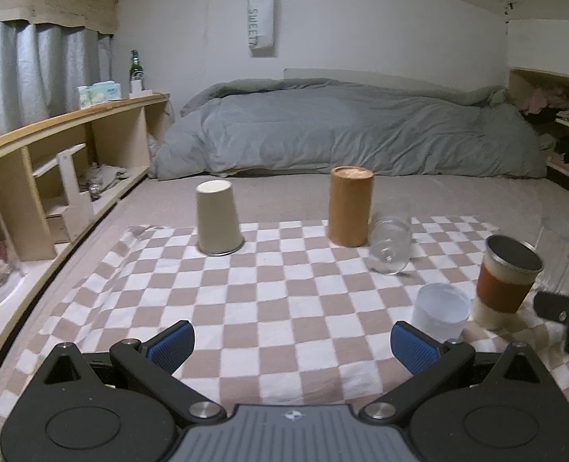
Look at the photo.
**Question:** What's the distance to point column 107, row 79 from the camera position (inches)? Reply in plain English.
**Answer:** The depth is 45.9 in.

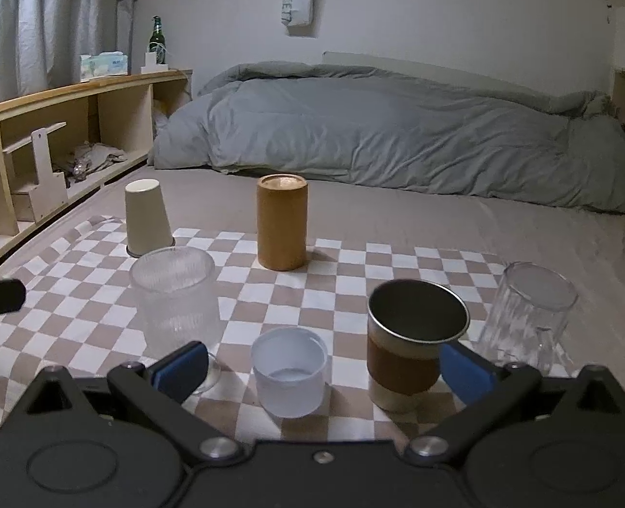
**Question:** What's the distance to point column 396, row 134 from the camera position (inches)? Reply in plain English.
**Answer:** The depth is 43.0 in.

